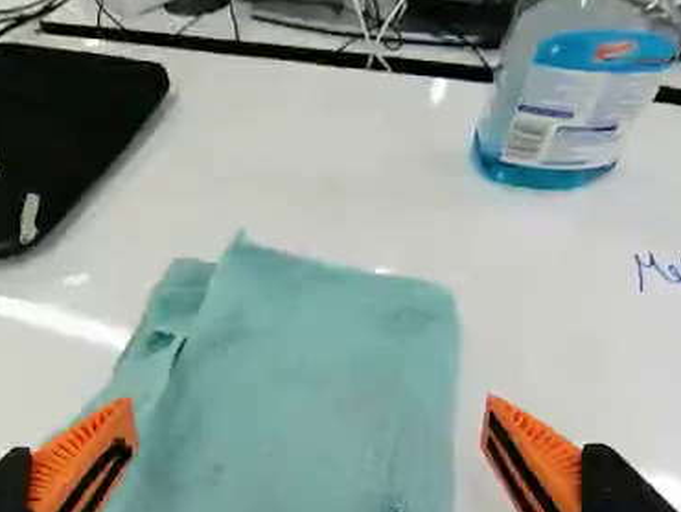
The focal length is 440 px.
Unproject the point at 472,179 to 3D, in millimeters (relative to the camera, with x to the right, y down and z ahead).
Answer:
(110, -63, 394)

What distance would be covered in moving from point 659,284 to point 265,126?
0.349m

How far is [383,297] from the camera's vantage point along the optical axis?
11.25 inches

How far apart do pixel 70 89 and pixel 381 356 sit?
0.359m

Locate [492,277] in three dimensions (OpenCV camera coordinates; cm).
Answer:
(10.6, 1.6, 32.0)

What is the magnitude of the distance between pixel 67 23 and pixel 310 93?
1.210 ft

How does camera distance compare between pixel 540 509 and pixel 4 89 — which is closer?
pixel 540 509

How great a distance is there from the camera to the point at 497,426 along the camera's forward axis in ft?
0.543

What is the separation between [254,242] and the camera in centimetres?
33.3

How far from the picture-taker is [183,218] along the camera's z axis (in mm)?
349

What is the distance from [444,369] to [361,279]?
79 mm

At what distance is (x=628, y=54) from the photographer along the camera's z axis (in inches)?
12.37

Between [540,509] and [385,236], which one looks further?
[385,236]

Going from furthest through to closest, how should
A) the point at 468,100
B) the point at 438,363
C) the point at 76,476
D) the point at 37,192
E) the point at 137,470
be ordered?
the point at 468,100
the point at 37,192
the point at 438,363
the point at 137,470
the point at 76,476

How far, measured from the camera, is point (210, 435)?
0.684 feet

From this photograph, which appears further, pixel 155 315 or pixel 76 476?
pixel 155 315

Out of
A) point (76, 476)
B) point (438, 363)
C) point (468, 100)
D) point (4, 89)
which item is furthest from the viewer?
point (468, 100)

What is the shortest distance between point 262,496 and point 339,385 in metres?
0.071

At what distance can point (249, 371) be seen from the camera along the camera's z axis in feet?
0.777

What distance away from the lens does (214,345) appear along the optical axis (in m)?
0.244

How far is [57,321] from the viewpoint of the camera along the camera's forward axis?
0.274 metres

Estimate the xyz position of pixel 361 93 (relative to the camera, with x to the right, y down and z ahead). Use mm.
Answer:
(21, -168, 488)

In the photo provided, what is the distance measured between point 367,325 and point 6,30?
2.214 feet
